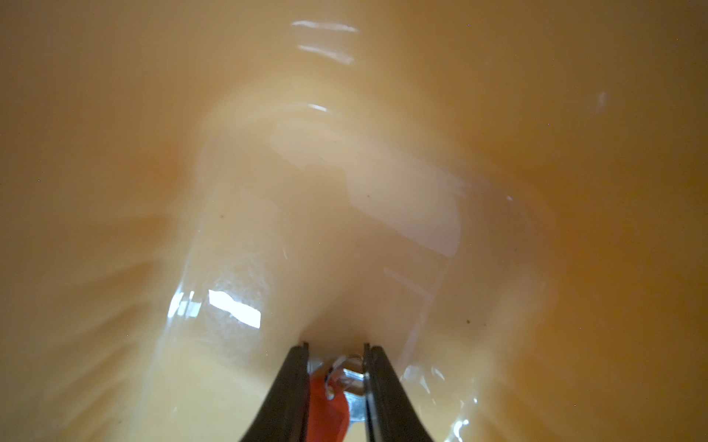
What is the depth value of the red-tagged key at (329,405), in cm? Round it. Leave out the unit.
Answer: 9
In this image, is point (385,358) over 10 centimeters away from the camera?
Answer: no
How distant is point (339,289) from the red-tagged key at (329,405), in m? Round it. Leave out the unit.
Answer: 0.04
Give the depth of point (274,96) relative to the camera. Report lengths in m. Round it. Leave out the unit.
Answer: 0.08
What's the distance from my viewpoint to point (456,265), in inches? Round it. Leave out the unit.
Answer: 4
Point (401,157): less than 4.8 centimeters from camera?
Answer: no
